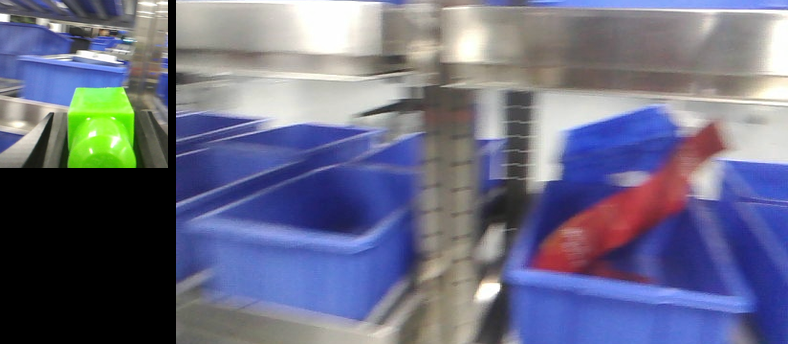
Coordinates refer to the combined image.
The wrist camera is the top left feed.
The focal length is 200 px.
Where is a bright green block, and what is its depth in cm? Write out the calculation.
Location: (101, 106)
Edge pixels: (68, 130), (134, 130)
Span in the image = 134 - 68 = 66 px
Actual span: about 3.1 cm
Depth = focal length * actual span / span in the image = 200 * 3.1 / 66 = 9.4 cm
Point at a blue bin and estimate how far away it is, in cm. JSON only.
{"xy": [73, 81], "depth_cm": 65.1}
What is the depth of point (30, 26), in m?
1.002
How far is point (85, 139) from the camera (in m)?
0.083
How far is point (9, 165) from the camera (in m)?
0.066
